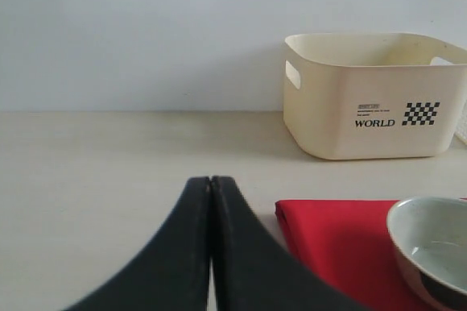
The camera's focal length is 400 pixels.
1. Find a bowl. Give the pixel, then the depth in millimetres. Write null for anything that's not in the picture.
(430, 246), 343 millimetres
